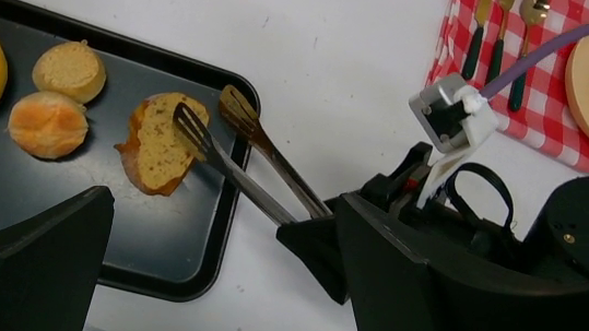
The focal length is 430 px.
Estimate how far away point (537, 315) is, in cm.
5.2
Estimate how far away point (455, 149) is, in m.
0.251
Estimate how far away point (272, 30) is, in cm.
50.2
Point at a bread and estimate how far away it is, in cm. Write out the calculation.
Location: (157, 162)
Edges: (129, 124), (192, 158)
Apparent size = √((192 - 129)² + (158 - 124)²) = 72 px
True size ≈ 7.1 cm
Distance from the camera = focal length × true size / apparent size = 430 × 7.1 / 72 = 42.4 cm
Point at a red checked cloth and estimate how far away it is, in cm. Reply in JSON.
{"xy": [543, 123], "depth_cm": 55.8}
